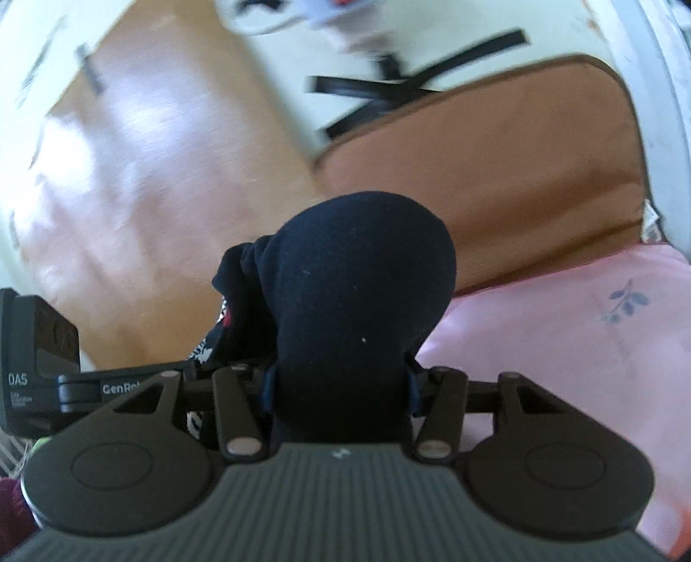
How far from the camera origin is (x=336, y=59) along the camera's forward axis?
21.4cm

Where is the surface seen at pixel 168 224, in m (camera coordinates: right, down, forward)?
(-0.208, -0.068, 0.334)

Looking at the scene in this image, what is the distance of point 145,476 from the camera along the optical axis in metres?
0.04

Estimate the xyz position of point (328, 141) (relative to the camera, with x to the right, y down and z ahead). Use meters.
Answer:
(-0.013, -0.117, 0.250)

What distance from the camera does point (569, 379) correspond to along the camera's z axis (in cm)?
19.0

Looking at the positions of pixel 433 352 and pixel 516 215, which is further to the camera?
pixel 433 352

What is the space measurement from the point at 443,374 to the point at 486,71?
0.23 meters

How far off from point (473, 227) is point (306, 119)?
0.17 m

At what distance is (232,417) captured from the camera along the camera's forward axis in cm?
6.6

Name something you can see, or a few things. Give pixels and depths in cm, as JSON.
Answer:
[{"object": "pink bedsheet", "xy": [562, 346], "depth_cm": 21.5}]

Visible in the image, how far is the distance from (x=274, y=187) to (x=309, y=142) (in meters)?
0.05

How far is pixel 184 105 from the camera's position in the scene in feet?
0.82

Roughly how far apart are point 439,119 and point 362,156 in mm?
70

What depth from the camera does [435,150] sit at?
0.764ft

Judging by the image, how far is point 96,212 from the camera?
0.35 metres

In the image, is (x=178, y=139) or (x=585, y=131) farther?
(x=178, y=139)

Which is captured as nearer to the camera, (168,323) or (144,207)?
(144,207)

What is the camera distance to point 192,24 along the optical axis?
0.658 ft
